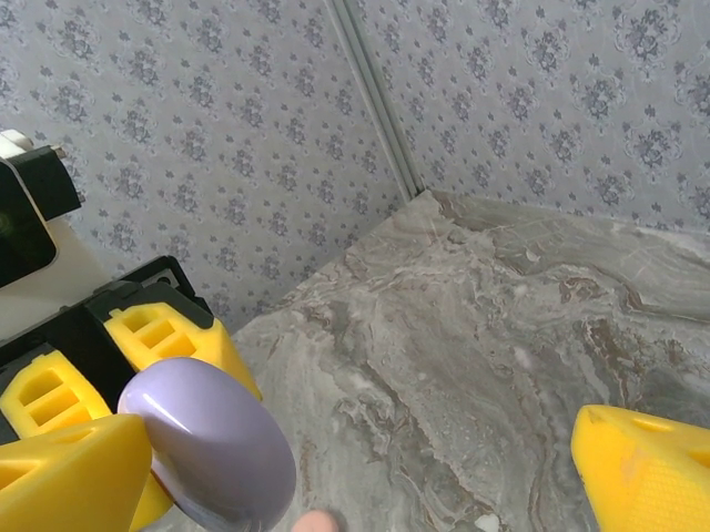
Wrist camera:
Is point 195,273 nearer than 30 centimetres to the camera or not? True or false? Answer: False.
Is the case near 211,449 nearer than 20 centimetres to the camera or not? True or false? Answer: True.
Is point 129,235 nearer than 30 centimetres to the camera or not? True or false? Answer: False.
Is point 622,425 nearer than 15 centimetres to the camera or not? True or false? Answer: True.
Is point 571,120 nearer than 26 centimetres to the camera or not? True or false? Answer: False.
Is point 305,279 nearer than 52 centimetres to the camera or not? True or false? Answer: False.
